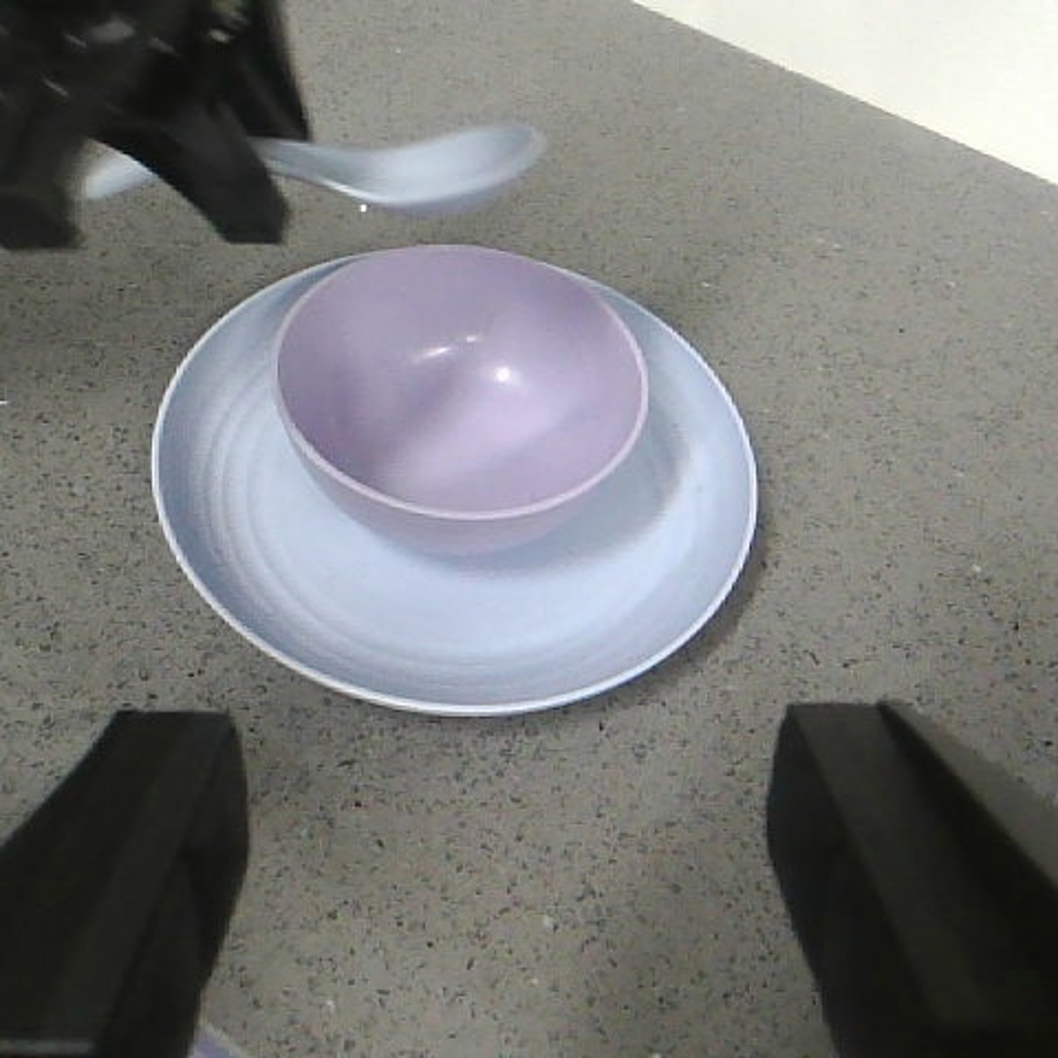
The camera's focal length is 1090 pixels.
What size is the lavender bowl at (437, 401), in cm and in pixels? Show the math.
True size: about 13.4 cm
Edge pixels: (276, 401), (646, 401)
Size in the image = 646 - 276 = 370 px
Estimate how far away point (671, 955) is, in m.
0.328
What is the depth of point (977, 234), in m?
0.593
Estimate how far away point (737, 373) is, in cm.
49.9
